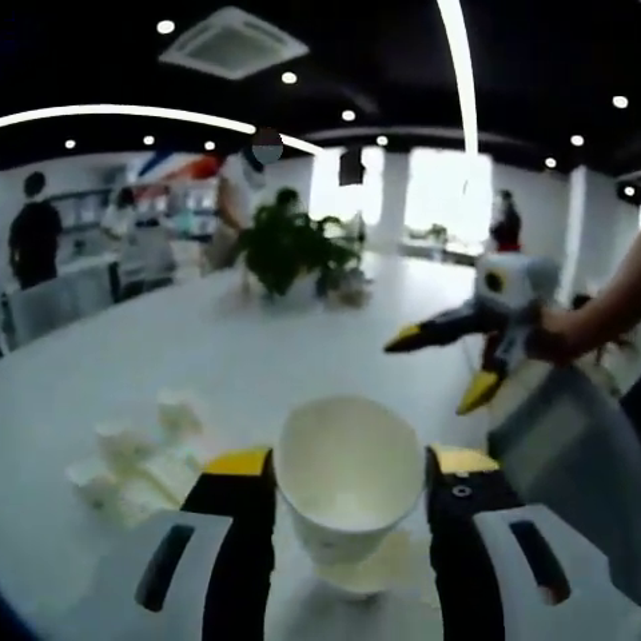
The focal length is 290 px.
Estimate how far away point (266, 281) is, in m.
0.829
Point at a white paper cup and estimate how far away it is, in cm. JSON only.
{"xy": [347, 454], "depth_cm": 11.1}
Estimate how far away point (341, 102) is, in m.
3.338
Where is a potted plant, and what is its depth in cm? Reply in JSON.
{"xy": [285, 247], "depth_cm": 74.3}
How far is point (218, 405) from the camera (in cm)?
41.0
